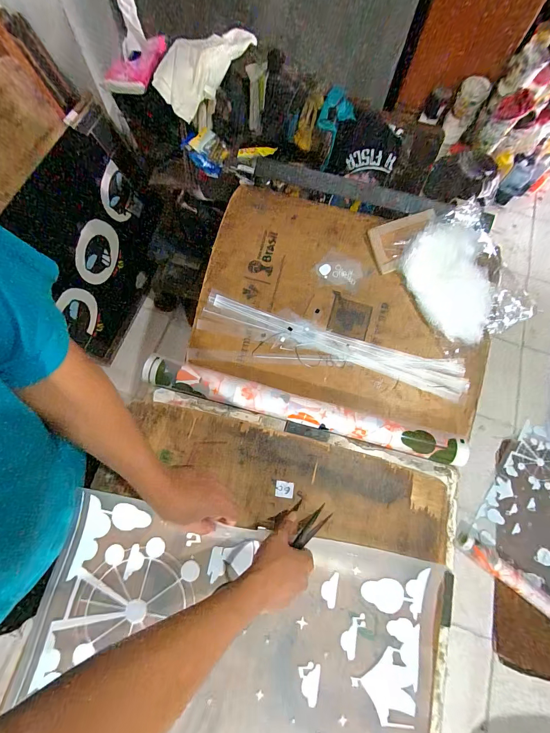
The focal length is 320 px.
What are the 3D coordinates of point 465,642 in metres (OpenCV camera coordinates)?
(0.690, 0.999, 1.160)

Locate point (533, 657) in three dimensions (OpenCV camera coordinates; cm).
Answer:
(92.7, 104.2, 114.6)

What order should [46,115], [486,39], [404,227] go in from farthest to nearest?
[486,39] → [46,115] → [404,227]

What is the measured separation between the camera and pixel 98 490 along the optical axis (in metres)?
0.513

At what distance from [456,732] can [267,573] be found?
53.62 inches

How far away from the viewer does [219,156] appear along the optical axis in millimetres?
791

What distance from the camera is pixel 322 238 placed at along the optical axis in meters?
0.654

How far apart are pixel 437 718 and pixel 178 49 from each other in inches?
51.66

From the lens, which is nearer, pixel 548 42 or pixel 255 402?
pixel 255 402

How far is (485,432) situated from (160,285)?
1.543 metres

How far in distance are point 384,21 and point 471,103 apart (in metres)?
1.005

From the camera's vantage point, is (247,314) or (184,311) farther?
(184,311)

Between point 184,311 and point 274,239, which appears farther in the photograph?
point 184,311

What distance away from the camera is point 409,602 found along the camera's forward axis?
510mm

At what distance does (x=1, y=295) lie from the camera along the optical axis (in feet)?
0.842

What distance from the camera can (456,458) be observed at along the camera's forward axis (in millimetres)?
577

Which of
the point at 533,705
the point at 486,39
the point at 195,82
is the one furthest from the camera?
the point at 486,39

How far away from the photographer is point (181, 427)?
1.865ft

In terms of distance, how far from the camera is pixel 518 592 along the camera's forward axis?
1166 millimetres

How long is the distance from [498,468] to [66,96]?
2079mm

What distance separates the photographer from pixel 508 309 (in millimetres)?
619

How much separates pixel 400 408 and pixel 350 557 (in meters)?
0.279

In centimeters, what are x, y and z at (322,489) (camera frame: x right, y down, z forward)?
(8.2, 21.2, 55.0)
